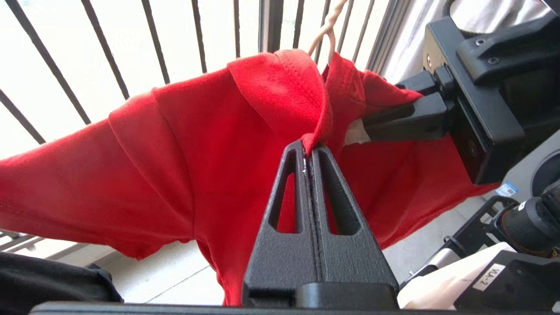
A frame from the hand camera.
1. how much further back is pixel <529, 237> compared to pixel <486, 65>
Estimated 367 millimeters.
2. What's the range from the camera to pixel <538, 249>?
Roughly 537 millimeters.
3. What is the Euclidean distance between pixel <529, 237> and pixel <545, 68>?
Looks like 526 millimeters.
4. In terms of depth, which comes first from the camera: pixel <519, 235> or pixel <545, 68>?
Pixel <545, 68> is in front.
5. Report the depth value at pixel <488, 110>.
It's 167 millimeters away.
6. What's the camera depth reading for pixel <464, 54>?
It's 186 millimeters away.
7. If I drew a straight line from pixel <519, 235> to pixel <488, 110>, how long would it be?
I get 547 millimeters.
